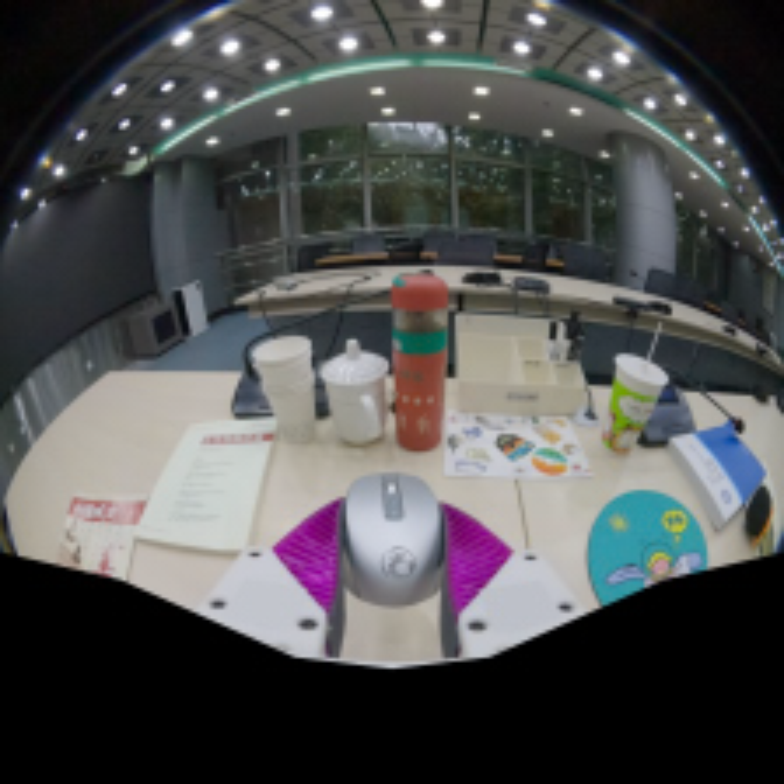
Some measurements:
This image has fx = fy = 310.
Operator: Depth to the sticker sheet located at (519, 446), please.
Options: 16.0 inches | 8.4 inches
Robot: 16.0 inches
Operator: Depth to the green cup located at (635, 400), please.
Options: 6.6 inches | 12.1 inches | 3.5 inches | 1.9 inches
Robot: 12.1 inches
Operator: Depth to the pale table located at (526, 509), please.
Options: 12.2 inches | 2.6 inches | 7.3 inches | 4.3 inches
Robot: 12.2 inches
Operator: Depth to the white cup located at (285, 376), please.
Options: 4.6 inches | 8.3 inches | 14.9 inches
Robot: 14.9 inches
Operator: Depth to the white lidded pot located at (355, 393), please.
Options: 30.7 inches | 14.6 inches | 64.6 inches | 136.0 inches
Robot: 14.6 inches
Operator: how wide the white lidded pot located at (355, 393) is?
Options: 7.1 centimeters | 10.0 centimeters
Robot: 7.1 centimeters
